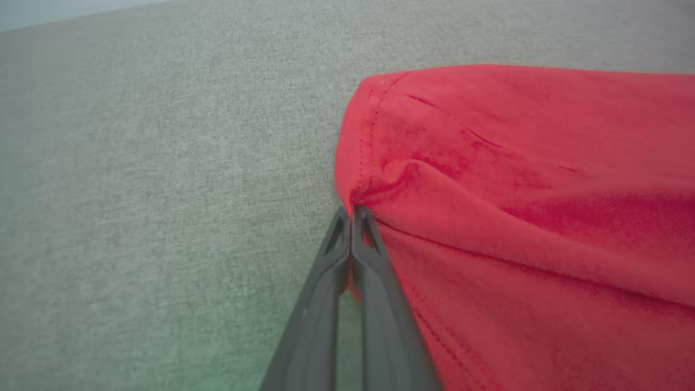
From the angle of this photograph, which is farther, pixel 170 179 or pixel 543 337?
pixel 170 179

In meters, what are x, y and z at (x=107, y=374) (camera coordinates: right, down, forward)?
(-0.078, 0.054, 0.079)

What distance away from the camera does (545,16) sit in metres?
0.176

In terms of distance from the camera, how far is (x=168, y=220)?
0.100 metres

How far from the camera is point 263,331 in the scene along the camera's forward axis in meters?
0.085

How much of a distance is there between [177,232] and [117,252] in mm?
23

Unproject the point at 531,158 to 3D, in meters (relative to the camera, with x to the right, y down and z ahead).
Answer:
(0.080, -0.021, 0.112)

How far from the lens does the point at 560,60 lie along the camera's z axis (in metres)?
0.150

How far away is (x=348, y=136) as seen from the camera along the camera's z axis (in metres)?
0.116

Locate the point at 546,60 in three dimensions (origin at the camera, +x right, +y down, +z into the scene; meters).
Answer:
(0.117, -0.087, 0.149)

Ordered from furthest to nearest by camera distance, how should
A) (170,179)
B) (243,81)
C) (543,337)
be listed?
(243,81) > (170,179) > (543,337)

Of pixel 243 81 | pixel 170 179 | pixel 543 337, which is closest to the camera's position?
pixel 543 337

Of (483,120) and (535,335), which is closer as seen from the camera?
(535,335)

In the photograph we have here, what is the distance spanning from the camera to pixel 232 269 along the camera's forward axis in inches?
3.66

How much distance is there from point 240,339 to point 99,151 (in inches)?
4.26

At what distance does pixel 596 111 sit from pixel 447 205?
10.4 cm

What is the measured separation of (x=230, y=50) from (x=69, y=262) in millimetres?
129

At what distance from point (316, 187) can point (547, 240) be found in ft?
0.290

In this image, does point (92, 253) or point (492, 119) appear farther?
point (492, 119)

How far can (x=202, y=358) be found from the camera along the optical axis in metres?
0.082

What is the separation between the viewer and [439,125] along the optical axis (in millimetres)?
116

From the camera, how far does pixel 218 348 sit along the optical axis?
0.083m

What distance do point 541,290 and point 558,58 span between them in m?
0.145
